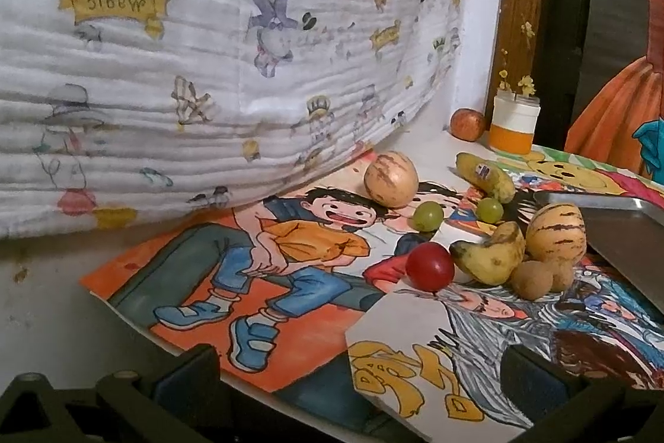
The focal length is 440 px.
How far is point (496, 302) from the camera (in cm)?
27.7
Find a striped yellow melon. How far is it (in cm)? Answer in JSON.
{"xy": [558, 230], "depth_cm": 30.9}
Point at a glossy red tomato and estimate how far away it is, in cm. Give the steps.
Pixel: (430, 268)
Opposite edges: (418, 245), (440, 289)
Size in the image = √((440 - 418)² + (289 - 245)²) = 49 px
Physical size ≈ 3.1 cm
Distance from the camera = focal length · physical size / size in the image = 440 · 3.1 / 49 = 27.8 cm
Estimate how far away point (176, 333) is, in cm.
20.2
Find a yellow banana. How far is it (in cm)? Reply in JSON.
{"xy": [475, 171], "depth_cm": 51.1}
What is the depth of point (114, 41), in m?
0.18
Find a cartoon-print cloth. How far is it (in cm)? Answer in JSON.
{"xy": [123, 26], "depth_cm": 17.9}
